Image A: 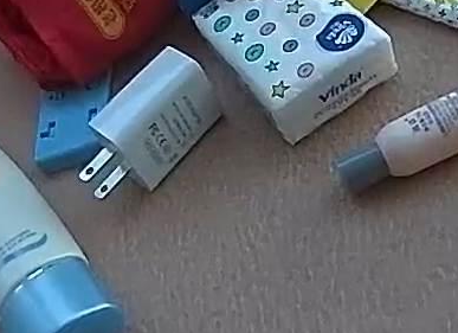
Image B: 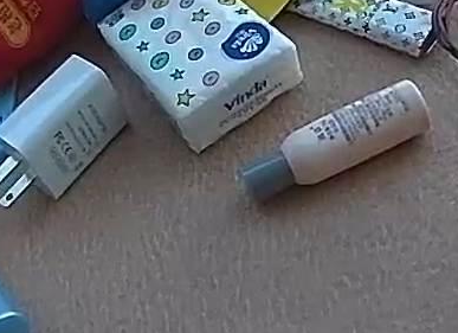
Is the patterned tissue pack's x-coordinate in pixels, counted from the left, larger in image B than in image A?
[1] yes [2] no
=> [2] no
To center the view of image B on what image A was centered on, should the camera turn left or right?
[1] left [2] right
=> [1] left
